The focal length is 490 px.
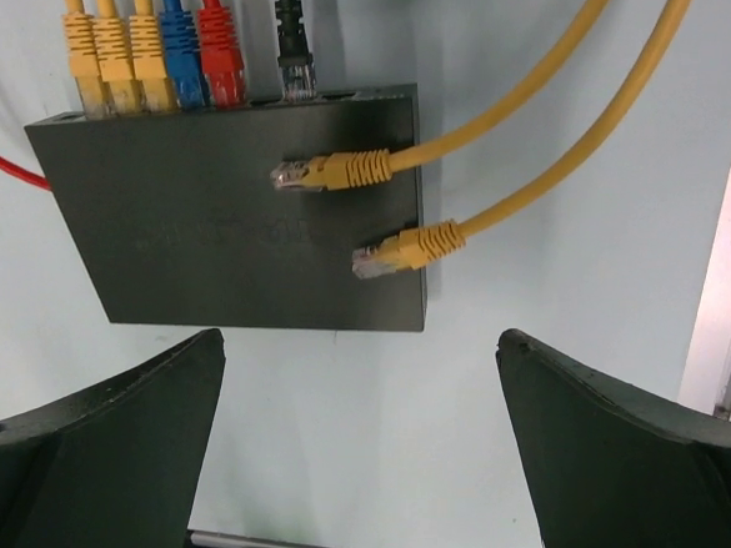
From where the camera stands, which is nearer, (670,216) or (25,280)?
(670,216)

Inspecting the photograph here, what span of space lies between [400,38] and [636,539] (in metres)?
0.182

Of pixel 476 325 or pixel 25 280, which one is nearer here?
pixel 476 325

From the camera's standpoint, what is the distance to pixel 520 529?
294 mm

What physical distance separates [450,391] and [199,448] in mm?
161

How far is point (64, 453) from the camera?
7.0cm

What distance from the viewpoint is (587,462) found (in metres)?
0.090

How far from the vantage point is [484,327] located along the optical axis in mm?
242

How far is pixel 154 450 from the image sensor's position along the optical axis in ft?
0.327

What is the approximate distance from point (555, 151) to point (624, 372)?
0.116 m

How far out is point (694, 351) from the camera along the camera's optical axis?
0.235m

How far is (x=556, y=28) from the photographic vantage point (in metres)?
0.184

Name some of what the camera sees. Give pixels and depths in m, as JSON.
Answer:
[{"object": "switch", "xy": [208, 241], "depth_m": 0.215}, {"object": "desk", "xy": [333, 441], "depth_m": 0.291}]

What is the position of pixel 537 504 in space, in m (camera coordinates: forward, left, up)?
(0.117, -0.041, -0.055)

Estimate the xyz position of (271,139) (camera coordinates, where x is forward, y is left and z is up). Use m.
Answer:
(0.187, 0.036, 0.052)

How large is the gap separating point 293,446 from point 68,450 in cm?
24.1

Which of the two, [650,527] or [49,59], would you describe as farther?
[49,59]

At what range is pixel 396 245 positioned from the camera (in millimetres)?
190
